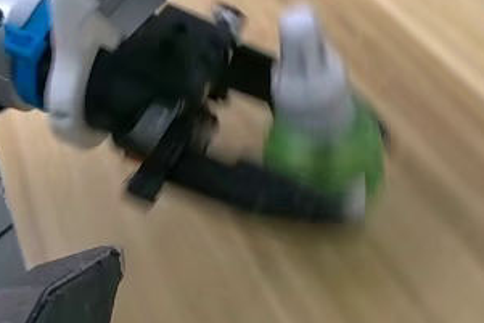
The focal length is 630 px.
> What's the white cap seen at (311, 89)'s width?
~28 mm.
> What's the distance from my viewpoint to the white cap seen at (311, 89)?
~241 mm.
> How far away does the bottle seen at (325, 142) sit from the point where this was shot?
~251 mm.
